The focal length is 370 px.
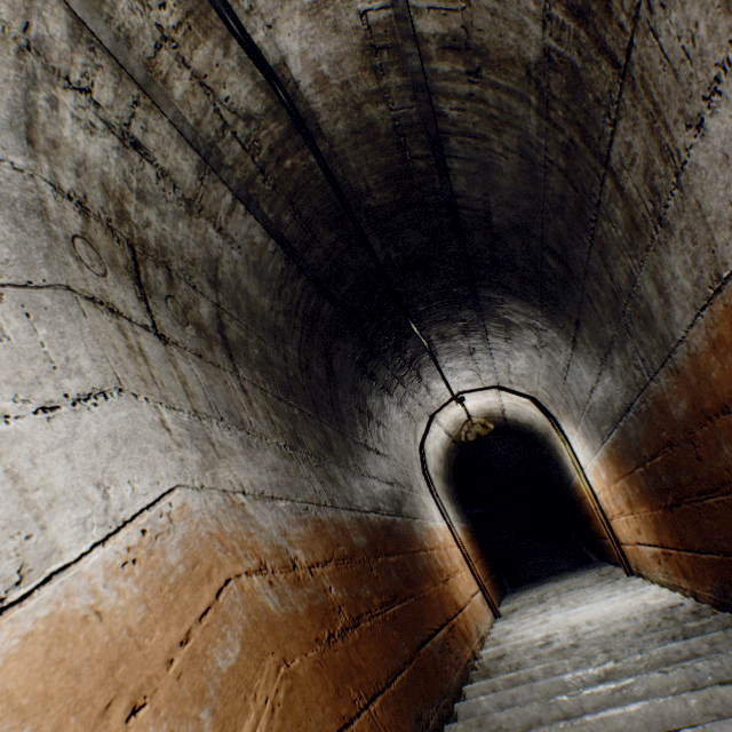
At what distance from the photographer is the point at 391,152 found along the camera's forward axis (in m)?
1.68

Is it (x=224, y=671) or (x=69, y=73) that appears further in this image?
(x=69, y=73)

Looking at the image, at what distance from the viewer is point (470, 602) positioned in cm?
383

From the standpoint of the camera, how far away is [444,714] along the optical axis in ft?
6.80

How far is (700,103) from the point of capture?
89cm

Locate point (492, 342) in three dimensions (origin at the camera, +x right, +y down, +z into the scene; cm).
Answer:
(114, -21, 330)

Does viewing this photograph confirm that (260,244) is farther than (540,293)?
No

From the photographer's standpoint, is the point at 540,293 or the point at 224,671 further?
the point at 540,293

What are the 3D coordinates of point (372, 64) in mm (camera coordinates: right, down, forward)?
(24, -1127, 1368)

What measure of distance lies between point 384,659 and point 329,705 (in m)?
0.56

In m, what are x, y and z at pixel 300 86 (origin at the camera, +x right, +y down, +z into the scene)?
(-0.25, -1.07, 1.40)

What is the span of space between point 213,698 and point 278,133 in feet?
6.16

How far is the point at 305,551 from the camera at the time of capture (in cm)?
157

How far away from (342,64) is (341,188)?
19.4 inches

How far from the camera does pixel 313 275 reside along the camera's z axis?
205 centimetres

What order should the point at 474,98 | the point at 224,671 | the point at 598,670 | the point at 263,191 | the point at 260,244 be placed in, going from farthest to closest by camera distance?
the point at 598,670, the point at 260,244, the point at 263,191, the point at 474,98, the point at 224,671

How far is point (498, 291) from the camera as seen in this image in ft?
8.41

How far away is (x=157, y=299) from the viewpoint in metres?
1.36

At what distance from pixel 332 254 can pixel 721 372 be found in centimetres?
175

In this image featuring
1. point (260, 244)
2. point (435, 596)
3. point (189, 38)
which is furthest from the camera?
point (435, 596)

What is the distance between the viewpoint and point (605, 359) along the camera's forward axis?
2.13m

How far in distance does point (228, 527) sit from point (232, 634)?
299 millimetres

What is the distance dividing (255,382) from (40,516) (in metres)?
1.06
